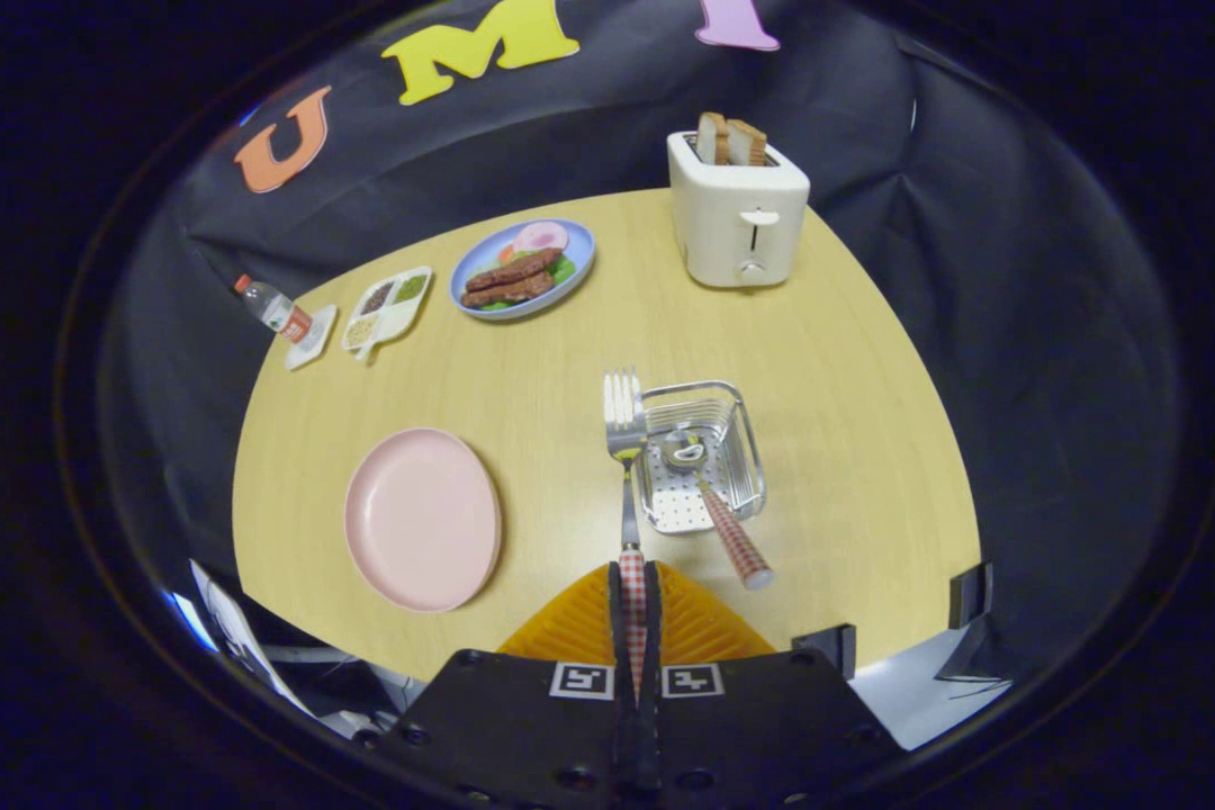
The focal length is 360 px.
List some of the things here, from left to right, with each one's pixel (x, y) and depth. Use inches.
- pink plate: [422, 522]; 12.1 in
- brown grilled meat: [524, 267]; 15.9 in
- brown grilled meat: [536, 285]; 15.4 in
- blue plate: [581, 250]; 17.5 in
- metal wire basket: [716, 411]; 11.5 in
- white toaster: [735, 225]; 11.7 in

